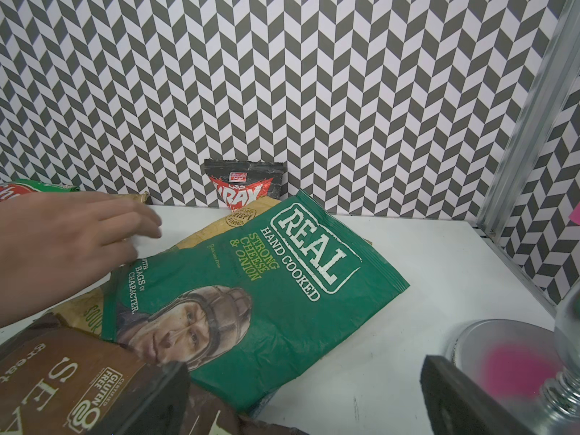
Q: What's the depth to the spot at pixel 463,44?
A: 367 millimetres.
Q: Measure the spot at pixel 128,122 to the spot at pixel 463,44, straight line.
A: 573 millimetres.
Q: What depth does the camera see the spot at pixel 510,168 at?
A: 420 millimetres.
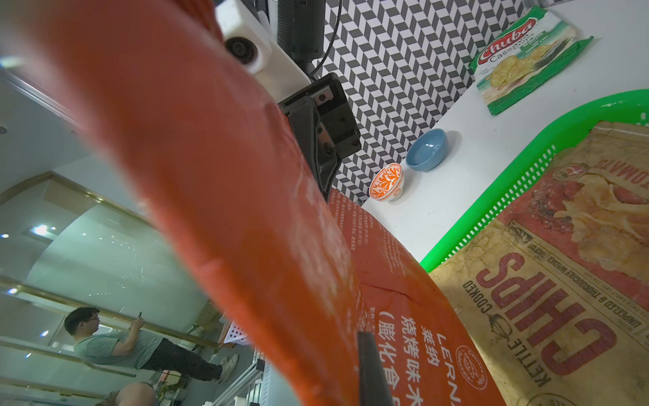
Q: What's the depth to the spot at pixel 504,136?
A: 457 millimetres.
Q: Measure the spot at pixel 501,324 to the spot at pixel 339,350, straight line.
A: 229 millimetres.
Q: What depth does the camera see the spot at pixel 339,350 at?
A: 68 millimetres.
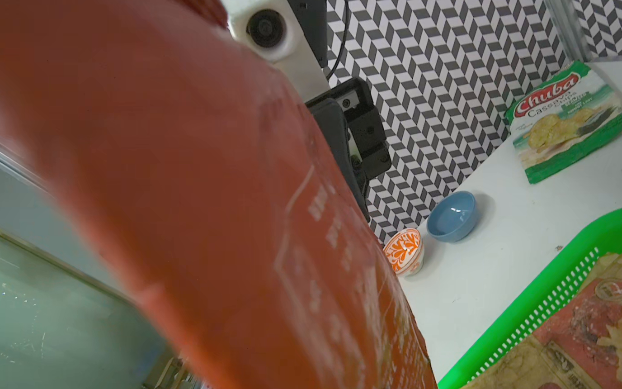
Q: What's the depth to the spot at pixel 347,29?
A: 613 millimetres.
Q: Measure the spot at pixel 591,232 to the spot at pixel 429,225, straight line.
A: 335 millimetres.
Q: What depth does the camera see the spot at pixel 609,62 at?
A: 567 millimetres.
